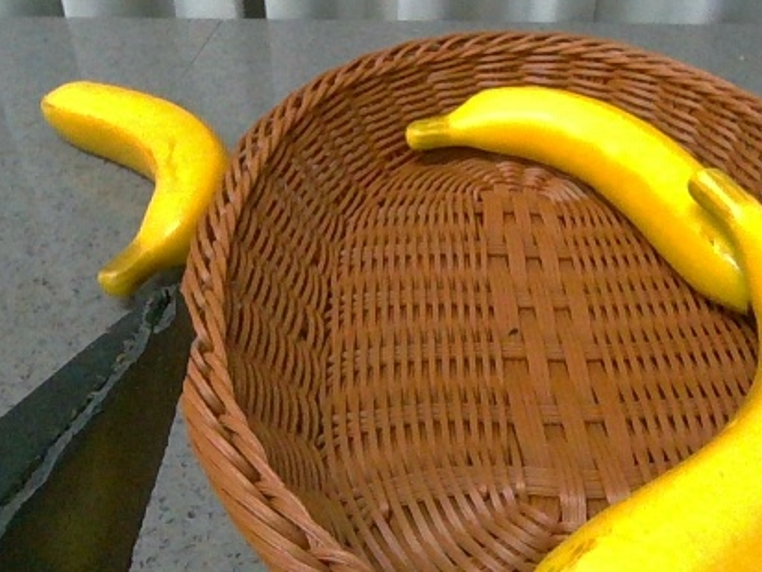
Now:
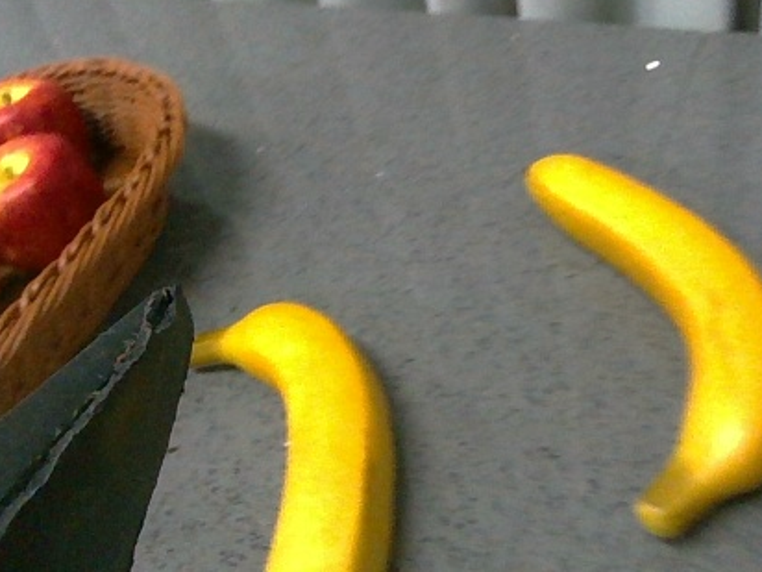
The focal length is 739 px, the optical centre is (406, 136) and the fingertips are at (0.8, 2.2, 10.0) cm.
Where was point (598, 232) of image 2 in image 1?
[94, 128]
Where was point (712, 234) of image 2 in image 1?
[178, 107]
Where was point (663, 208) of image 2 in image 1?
[144, 99]
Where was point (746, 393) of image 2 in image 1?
[184, 188]
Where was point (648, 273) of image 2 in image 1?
[130, 144]
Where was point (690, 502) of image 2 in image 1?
[139, 263]
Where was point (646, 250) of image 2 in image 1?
[127, 128]
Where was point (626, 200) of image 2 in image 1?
[118, 100]
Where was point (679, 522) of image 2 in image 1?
[128, 277]
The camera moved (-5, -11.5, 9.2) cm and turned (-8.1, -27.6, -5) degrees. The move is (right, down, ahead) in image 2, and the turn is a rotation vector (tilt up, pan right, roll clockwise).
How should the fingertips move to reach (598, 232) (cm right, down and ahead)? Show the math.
Same point in image 1: (94, 128)
Lens distortion: small
Without the rotation = (94, 128) rotated by (8.1, 27.6, 5) degrees = (472, 15)
Shift in y = 15 - 232 = -217 px
Pixels from centre = 15 - 136 = -121 px
Depth = (focal length * move down - pixels from centre * move ahead) / shift = (739 * (-11.5) - (-121) * 9.2) / (-217) = (-8498.5 - (-1113.2)) / (-217) = -7385.3 / (-217) = 34.0 cm
Right of the camera = (x - centre x) * depth / focal length = (598 - 406) * 34.0 / 739 = 8.8 cm
Down from the camera = (y - centre y) * depth / focal length = (232 - 136) * 34.0 / 739 = 4.4 cm
Offset = (right, down, depth) - fingertips = (8.8, 4.4, 34.0) - (0.8, 2.2, 10.0) = (8.0, 2.2, 24.0) cm
Between the fingers? no
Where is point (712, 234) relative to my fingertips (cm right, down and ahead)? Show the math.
Same point in image 1: (178, 107)
Lens distortion: small
Without the rotation = (178, 107) rotated by (8.1, 27.6, 5) degrees = (550, -3)
Shift in y = -3 - 234 = -237 px
Pixels from centre = -3 - 136 = -139 px
Depth = (focal length * move down - pixels from centre * move ahead) / shift = (739 * (-11.5) - (-139) * 9.2) / (-237) = (-8498.5 - (-1278.8)) / (-237) = -7219.7 / (-237) = 30.5 cm
Right of the camera = (x - centre x) * depth / focal length = (712 - 406) * 30.5 / 739 = 12.6 cm
Down from the camera = (y - centre y) * depth / focal length = (234 - 136) * 30.5 / 739 = 4.0 cm
Offset = (right, down, depth) - fingertips = (12.6, 4.0, 30.5) - (0.8, 2.2, 10.0) = (11.8, 1.8, 20.5) cm
Between the fingers? no
